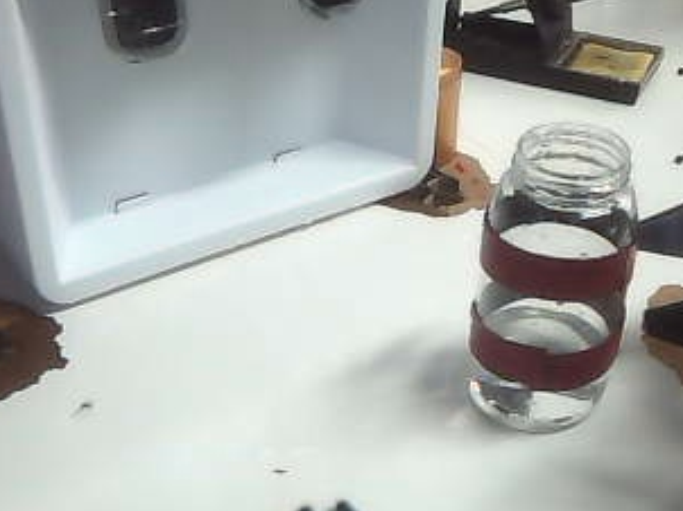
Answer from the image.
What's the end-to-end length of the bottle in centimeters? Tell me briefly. Maybe 13.6 cm.
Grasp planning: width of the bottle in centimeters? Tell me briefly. 5.8 cm wide.
